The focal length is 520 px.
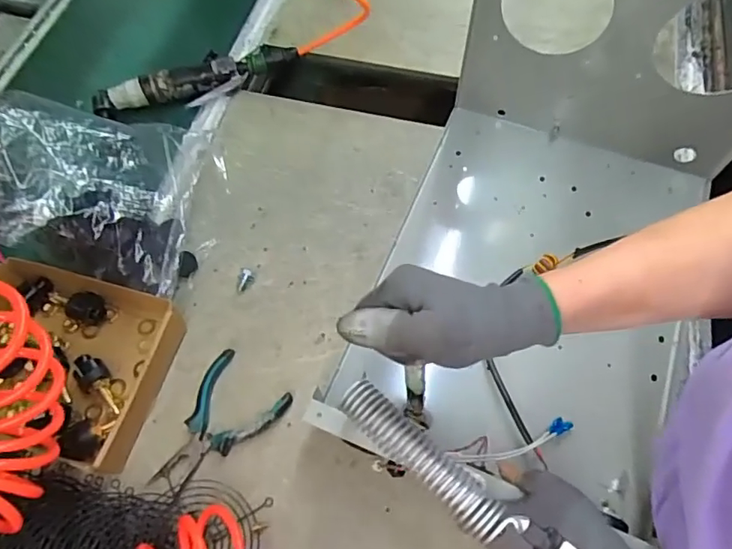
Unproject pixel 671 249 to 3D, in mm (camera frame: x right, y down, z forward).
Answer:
(187, -15, 318)

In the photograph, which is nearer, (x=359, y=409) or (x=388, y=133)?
(x=359, y=409)

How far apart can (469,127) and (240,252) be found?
1.112 feet

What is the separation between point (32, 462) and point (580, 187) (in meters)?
0.628

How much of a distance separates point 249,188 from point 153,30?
0.513m

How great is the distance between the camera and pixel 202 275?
620mm

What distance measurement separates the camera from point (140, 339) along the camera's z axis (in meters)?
0.584

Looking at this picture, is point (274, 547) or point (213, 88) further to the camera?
point (213, 88)

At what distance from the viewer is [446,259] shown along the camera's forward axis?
1.997ft

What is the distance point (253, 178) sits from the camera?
2.225 feet

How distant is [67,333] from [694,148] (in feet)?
2.468

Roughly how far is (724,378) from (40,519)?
57.2 centimetres

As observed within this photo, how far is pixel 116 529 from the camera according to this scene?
0.489m

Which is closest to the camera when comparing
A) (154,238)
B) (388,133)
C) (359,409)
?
(359,409)

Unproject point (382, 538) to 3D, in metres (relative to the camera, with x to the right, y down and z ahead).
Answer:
(0.015, 0.250, 0.495)

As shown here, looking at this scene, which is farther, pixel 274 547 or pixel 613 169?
pixel 613 169

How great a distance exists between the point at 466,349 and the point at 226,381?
338 mm

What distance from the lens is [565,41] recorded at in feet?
2.559

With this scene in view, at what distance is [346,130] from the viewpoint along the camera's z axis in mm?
719

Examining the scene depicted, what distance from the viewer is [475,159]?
26.29 inches

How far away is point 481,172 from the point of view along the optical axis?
66.1 centimetres

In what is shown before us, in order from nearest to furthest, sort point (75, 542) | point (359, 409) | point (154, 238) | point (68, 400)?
point (359, 409) → point (75, 542) → point (68, 400) → point (154, 238)

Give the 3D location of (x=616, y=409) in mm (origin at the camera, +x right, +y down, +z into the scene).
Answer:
(257, 138, 534)
